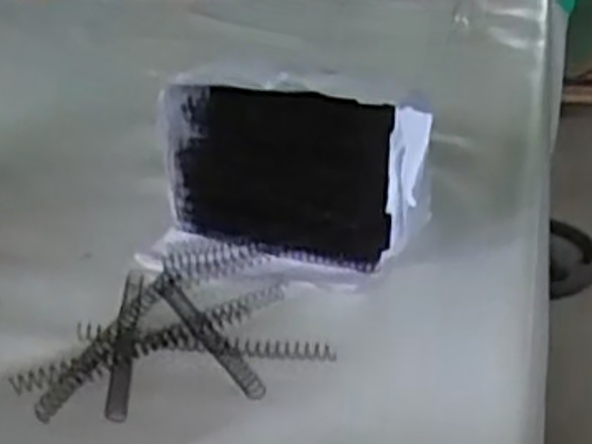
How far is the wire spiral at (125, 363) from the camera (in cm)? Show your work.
Edge pixels: (134, 269), (114, 422)
True size: about 10.0 cm
Apparent size = sqrt((134 - 114)^2 + (422 - 269)^2) = 154 px
Focal length: about 960 px
Depth = focal length * true size / apparent size = 960 * 10.0 / 154 = 62.3 cm
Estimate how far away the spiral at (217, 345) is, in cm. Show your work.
Edge pixels: (162, 282), (263, 396)
True size: about 10.1 cm
Apparent size = sqrt((263 - 162)^2 + (396 - 282)^2) = 152 px
Depth = focal length * true size / apparent size = 960 * 10.1 / 152 = 63.8 cm
